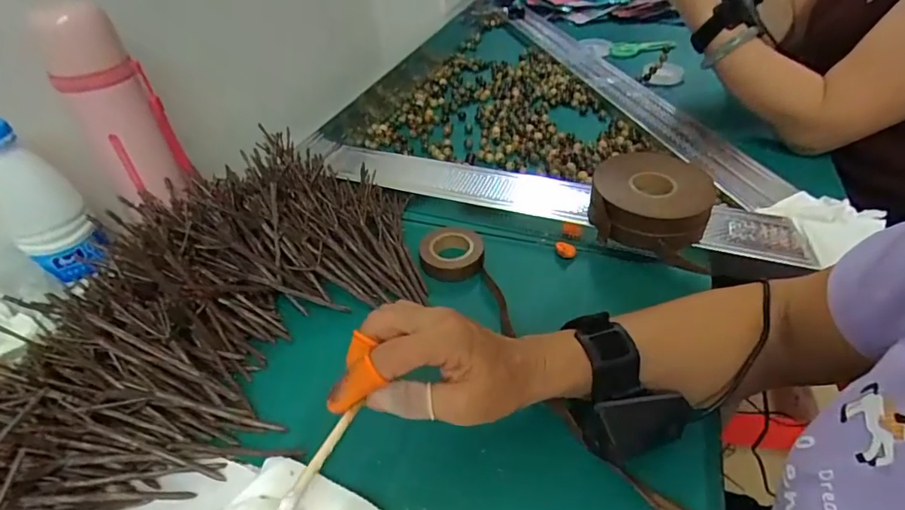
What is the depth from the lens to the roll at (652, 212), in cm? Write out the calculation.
Edge pixels: (588, 206), (714, 206)
Real size across the line of sight ~ 12.5 cm
Size in pixels = 714 - 588 = 126 px
Focal length ~ 490 px
Distance from the camera = focal length * real size / size in pixels = 490 * 12.5 / 126 = 48.6 cm
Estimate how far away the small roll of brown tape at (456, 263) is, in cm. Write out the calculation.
Edge pixels: (419, 254), (484, 254)
Real size across the line of sight ~ 6.6 cm
Size in pixels = 484 - 419 = 65 px
Distance from the camera = focal length * real size / size in pixels = 490 * 6.6 / 65 = 49.8 cm
